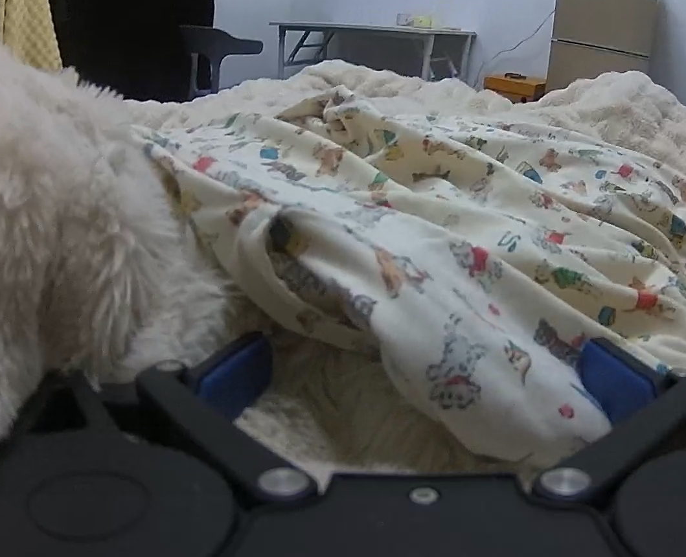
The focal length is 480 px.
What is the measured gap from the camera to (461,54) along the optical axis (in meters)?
2.079

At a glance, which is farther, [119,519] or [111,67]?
[111,67]

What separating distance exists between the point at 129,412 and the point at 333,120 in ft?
0.926

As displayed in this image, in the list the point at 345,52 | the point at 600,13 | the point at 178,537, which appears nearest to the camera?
the point at 178,537

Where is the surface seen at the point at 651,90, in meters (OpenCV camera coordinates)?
(0.532, -0.325, 0.671)

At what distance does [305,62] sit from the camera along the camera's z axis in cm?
252.3

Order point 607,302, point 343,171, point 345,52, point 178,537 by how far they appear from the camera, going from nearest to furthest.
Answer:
1. point 178,537
2. point 607,302
3. point 343,171
4. point 345,52

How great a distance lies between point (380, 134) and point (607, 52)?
1.550m

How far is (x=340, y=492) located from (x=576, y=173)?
30.4 cm

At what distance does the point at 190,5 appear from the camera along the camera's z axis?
6.916 feet

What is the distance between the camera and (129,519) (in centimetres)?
4.9

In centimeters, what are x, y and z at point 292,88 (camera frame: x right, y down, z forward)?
(-16.6, -56.3, 137.0)

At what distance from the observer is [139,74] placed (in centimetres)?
205.1

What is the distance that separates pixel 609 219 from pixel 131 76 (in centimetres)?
232.4

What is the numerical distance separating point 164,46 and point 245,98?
4.231ft

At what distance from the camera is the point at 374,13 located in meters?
2.325

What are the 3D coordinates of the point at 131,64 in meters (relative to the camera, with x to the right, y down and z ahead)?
(-1.059, -0.978, 2.003)

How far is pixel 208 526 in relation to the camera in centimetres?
5.0

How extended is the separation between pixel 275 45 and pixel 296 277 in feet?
9.077

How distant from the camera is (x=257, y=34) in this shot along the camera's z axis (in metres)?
2.554

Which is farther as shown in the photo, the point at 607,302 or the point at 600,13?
the point at 600,13

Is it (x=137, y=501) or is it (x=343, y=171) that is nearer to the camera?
(x=137, y=501)

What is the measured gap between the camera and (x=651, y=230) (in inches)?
9.19
